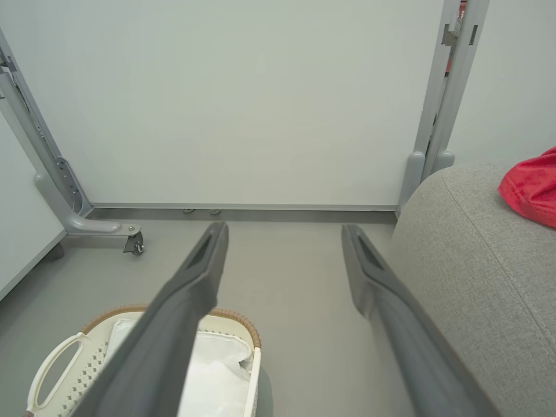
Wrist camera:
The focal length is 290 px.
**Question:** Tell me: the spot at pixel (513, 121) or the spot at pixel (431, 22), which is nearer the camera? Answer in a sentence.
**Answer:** The closer one is the spot at pixel (431, 22).

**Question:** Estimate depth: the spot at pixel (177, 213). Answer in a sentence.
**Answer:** That's 941 mm.

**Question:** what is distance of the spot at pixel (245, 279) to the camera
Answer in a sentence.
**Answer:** I'd estimate 703 mm.

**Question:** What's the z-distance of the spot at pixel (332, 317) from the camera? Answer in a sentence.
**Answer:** The camera is 603 mm from the spot at pixel (332, 317).

